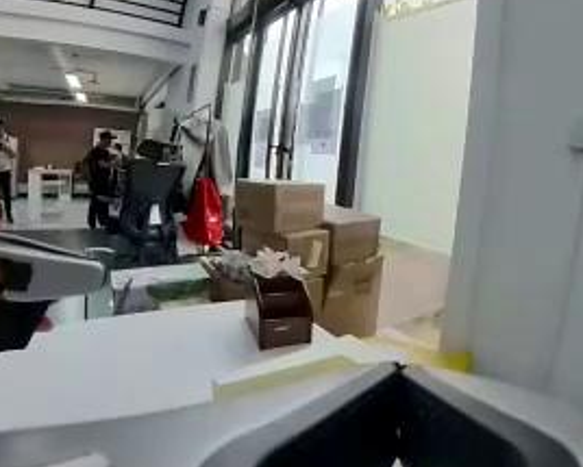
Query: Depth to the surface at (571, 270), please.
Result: Close to 628 mm.
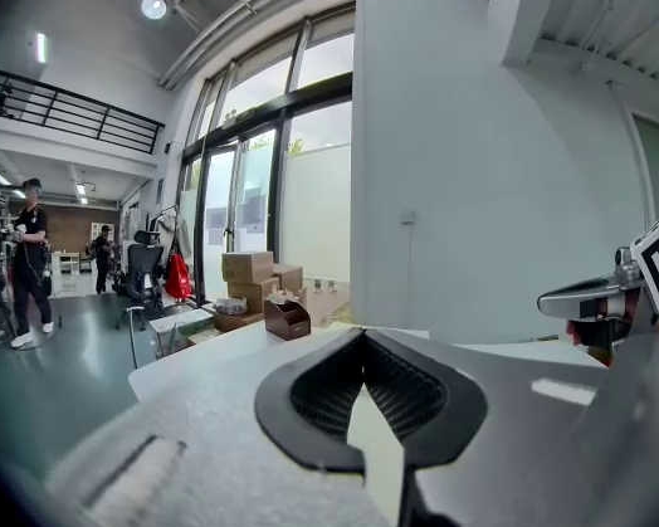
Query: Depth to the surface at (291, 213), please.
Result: Close to 1817 mm.
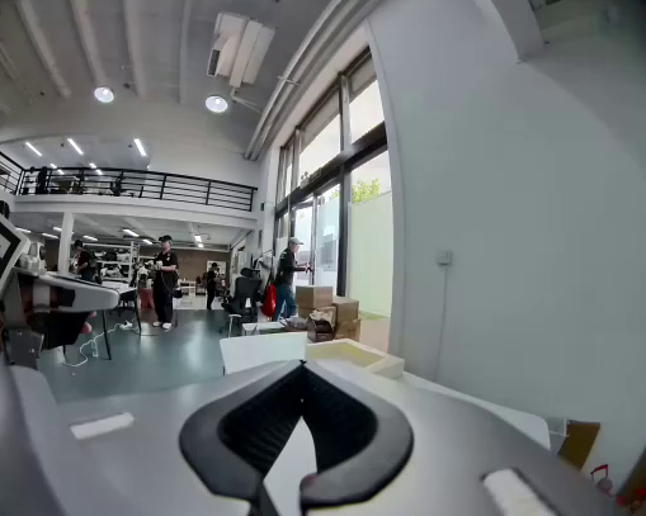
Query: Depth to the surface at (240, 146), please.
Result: Close to 4751 mm.
